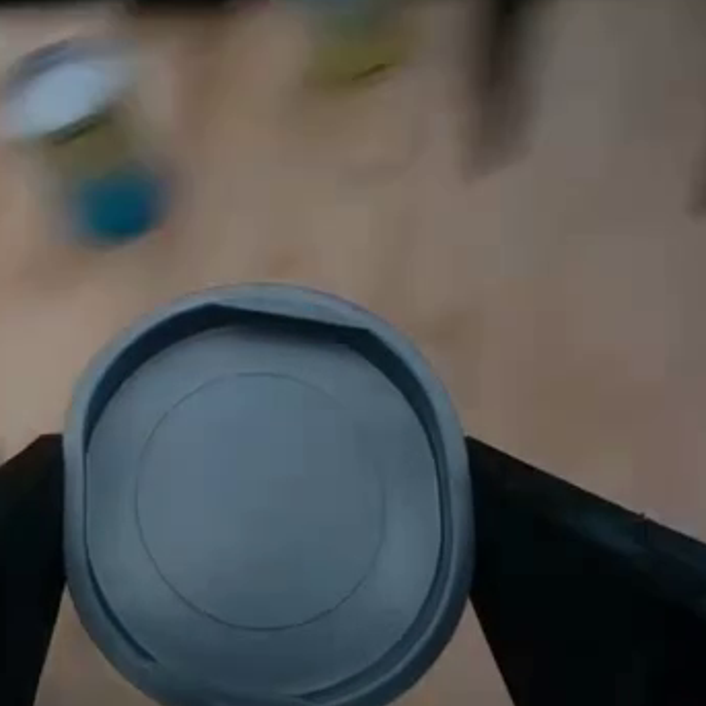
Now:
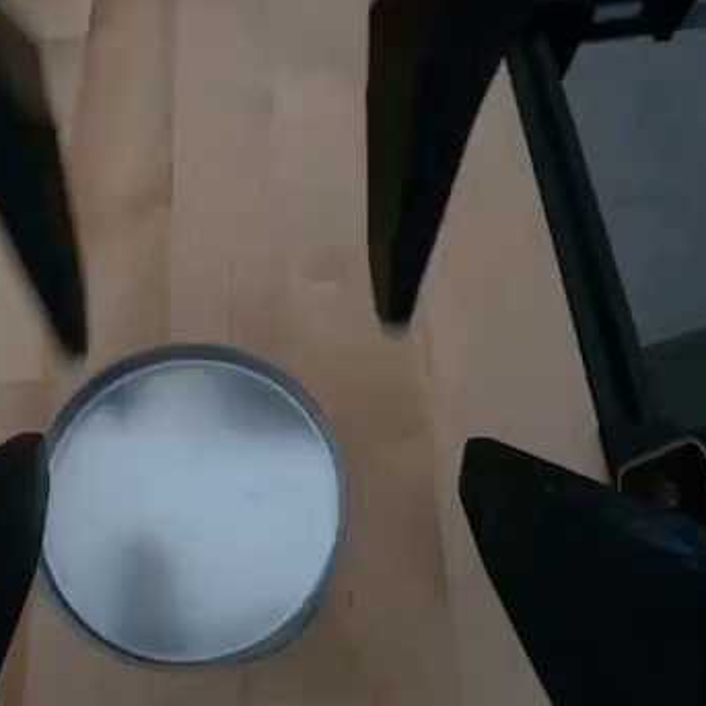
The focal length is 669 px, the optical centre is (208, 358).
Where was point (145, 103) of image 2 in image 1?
[441, 234]
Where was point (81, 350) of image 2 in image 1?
moved
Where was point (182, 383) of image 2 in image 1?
moved
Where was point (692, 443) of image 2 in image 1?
moved
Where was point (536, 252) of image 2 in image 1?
out of view
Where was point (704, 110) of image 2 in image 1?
out of view
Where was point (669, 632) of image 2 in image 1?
on the gripper
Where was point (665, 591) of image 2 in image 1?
on the gripper
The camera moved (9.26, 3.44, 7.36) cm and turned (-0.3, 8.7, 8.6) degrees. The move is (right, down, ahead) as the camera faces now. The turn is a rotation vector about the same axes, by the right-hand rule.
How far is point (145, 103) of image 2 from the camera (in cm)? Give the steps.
Same point in image 1: (441, 234)
Lens distortion: small
Corrected for the turn = (441, 234) rotated by (0.3, -8.7, -8.6) degrees = (312, 210)
Disparity in x = 312 - 145 = 167 px
Pixels from centre = 312 - 208 = 104 px
Depth = (focal length × move right - pixels from centre × move ahead) / disparity = (669 × 9.26 - 104 × 7.36) / 167 = (6194.94 - 765.44) / 167 = 5429.5 / 167 = 32.5 cm
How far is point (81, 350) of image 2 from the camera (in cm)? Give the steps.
Same point in image 1: it moved, so can't triangulate
Estimated depth ≈ 14.0 cm
